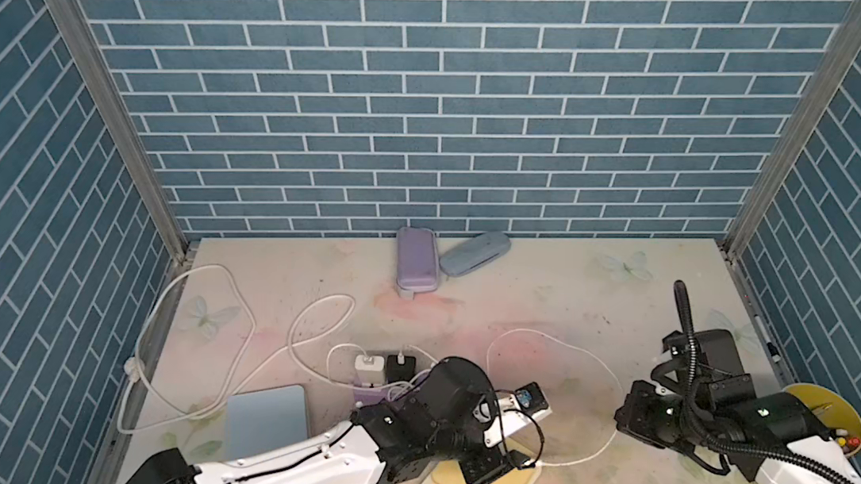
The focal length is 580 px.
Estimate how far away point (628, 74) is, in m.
0.979
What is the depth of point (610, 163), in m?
1.121
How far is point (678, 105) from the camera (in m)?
1.023
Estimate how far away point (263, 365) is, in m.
1.033
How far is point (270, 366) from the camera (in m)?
1.035
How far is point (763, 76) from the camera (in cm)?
98.3
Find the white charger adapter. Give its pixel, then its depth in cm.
(371, 369), 94.0 cm
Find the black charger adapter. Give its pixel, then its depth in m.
(397, 372), 0.950 m
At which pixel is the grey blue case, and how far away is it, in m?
(483, 249), 1.198 m
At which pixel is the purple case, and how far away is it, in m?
(417, 261), 1.176 m
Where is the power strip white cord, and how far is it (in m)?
(239, 378), 1.017 m
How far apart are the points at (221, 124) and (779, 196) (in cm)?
105.9
